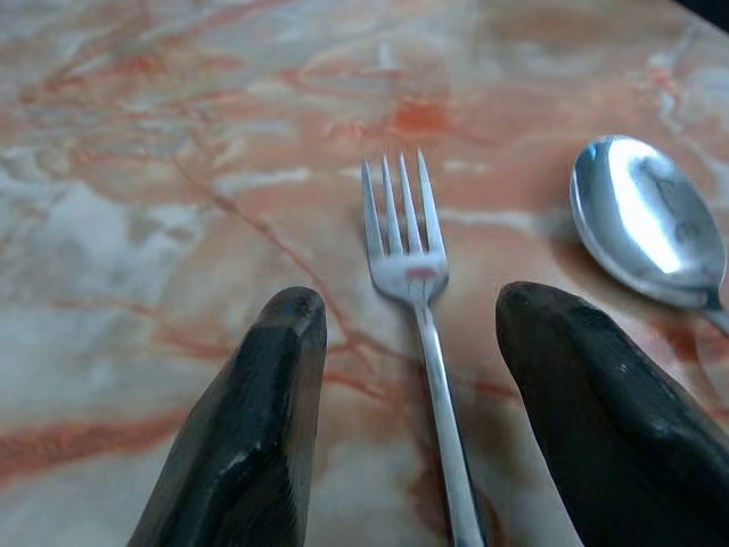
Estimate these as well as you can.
Depth estimate for pixel x=383, y=465, please. -> 10.2 cm.
Need depth of the fork from the camera. Not visible? Then just say n/a. -> 12.9 cm.
Give a pixel on a spoon, and its distance along the optical axis in centimetres. Not visible? Then just say n/a. -> x=643, y=221, 12.7 cm
Pixel x=250, y=121 closer than 10 cm to the lens? -> Nope.
